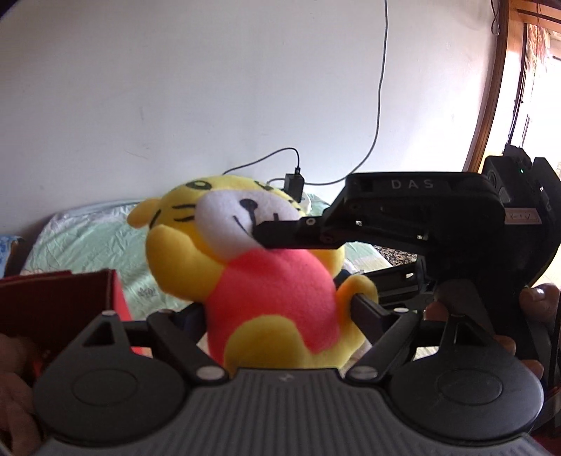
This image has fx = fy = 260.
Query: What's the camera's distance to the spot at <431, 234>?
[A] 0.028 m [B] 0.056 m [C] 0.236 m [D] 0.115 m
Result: D
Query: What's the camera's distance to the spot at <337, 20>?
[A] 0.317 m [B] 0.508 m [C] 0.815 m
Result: B
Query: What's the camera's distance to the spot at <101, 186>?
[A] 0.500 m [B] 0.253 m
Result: A
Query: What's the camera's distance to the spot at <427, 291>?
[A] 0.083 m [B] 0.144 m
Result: B
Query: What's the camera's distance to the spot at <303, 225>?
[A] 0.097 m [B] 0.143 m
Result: B
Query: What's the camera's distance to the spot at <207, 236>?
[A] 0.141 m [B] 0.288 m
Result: A
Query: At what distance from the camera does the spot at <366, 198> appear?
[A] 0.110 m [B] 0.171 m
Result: A
